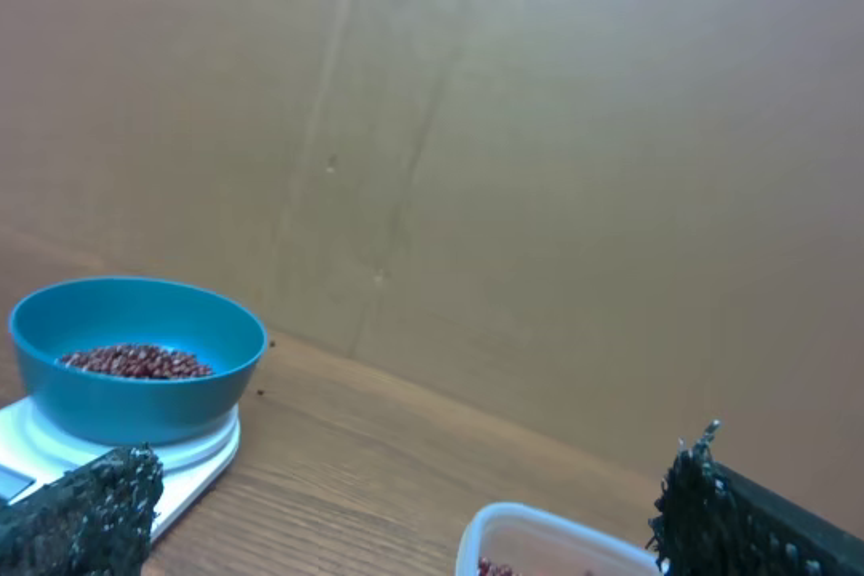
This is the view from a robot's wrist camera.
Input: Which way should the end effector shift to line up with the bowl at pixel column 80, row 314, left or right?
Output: Left
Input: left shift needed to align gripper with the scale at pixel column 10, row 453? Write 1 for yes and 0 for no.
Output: 1
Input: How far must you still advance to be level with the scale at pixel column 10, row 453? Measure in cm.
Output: 18.2 centimetres
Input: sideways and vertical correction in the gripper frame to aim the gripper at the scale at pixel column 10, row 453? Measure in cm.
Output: Left: 26.3 centimetres and down: 16.5 centimetres
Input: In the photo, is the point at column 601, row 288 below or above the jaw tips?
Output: Above
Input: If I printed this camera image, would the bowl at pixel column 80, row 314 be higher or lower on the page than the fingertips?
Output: Higher
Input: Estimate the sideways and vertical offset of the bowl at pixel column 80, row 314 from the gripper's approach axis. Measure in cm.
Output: Left: 26.7 centimetres and down: 11.8 centimetres
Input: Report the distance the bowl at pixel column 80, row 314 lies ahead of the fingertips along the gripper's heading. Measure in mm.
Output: 286 millimetres
